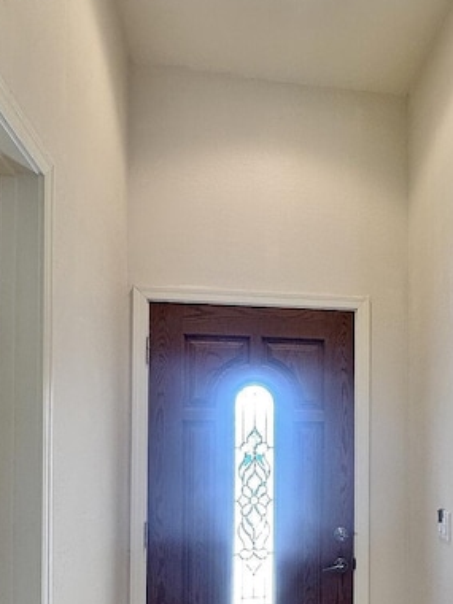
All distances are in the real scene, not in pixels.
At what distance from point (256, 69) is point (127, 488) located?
1.98 metres

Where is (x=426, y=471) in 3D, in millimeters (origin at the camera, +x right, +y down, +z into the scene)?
(878, 742, 2224)

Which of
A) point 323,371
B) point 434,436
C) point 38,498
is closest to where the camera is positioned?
point 38,498

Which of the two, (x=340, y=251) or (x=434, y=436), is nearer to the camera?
(x=434, y=436)

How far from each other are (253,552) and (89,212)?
5.02ft

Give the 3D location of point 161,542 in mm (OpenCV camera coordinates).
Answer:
(-287, 1072, 2365)

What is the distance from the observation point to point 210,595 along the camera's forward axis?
230 cm

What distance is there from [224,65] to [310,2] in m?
0.54

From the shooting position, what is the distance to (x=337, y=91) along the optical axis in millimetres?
2880

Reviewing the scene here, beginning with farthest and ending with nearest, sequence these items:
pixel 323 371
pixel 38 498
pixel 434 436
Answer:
1. pixel 323 371
2. pixel 434 436
3. pixel 38 498

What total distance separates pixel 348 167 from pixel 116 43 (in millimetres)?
1073

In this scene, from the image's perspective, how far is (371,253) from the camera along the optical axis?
2.68 m

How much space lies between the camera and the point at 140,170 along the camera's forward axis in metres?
2.78

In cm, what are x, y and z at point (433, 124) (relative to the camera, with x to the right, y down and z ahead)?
(91, -73, 247)

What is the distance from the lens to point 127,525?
2.38 metres

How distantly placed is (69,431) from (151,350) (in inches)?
40.2

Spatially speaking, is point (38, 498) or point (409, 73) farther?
point (409, 73)

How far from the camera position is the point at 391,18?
8.04 feet

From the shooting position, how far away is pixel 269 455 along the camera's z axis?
2456 millimetres

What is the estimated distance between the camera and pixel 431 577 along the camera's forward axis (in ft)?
6.71

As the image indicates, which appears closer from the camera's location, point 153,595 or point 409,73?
point 153,595

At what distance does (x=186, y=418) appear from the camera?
8.21ft

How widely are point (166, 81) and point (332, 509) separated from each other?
2102 mm
